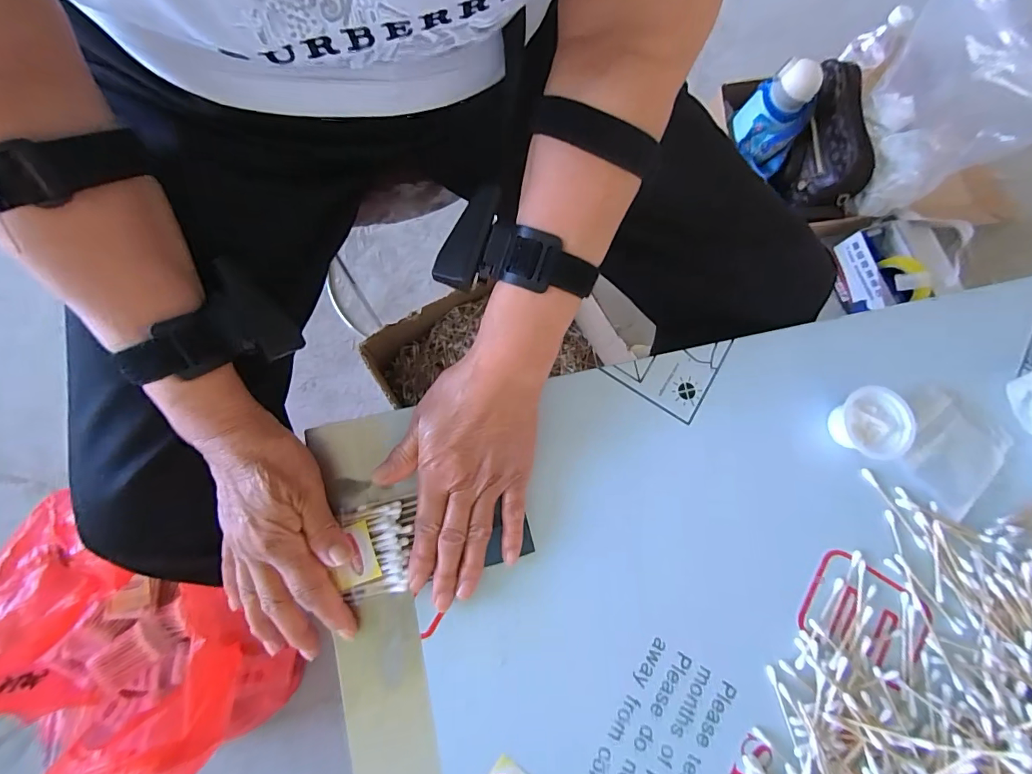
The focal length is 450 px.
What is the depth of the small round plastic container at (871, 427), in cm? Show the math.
Edges: (827, 424), (916, 424)
Actual span ≈ 7.0 cm
Apparent span = 916 - 827 = 89 px
Depth = focal length × actual span / apparent span = 450 × 7.0 / 89 = 35.4 cm
